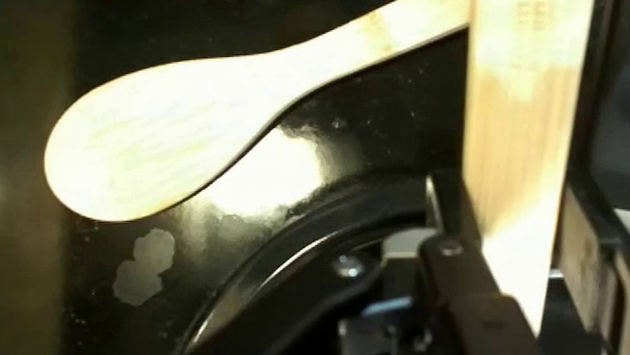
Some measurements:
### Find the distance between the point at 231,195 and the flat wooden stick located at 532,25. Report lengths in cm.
18.3

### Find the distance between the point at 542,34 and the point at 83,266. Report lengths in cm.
22.6

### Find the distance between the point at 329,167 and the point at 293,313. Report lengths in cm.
18.9

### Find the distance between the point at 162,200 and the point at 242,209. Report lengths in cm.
3.2

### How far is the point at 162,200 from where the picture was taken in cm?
29.8

